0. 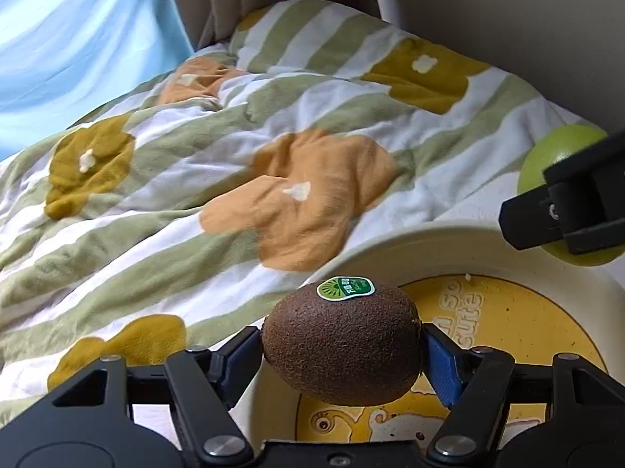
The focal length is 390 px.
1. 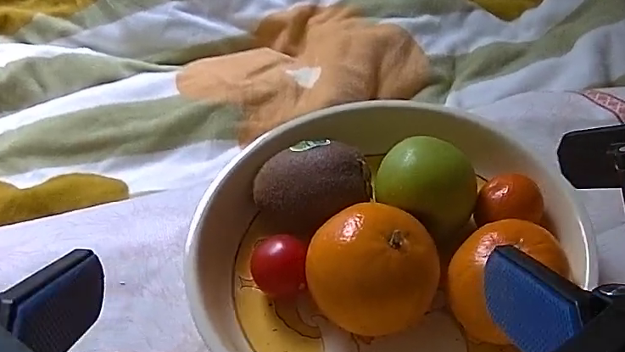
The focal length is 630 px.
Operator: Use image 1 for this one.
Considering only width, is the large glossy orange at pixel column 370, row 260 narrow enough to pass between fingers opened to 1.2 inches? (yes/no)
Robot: No
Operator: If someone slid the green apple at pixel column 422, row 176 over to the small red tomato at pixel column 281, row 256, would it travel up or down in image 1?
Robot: Down
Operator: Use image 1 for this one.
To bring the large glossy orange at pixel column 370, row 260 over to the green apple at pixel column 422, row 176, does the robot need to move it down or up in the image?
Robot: Up
